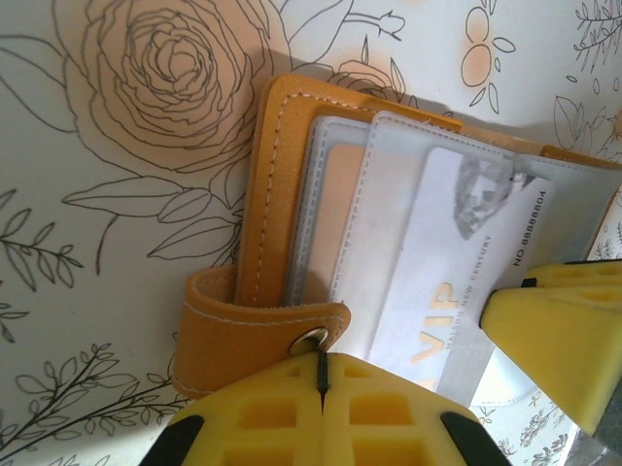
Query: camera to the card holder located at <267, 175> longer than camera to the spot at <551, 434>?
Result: Nope
